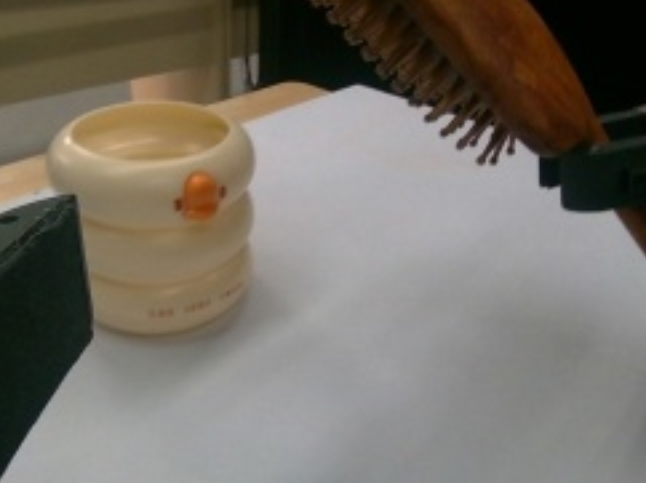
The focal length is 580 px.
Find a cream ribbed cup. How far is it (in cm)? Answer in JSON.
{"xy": [150, 214], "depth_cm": 26.0}
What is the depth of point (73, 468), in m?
0.233
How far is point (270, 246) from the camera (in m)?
0.381
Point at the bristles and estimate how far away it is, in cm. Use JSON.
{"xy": [375, 6], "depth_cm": 17.9}
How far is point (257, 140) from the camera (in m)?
0.535
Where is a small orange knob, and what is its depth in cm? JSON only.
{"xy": [201, 196], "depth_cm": 26.0}
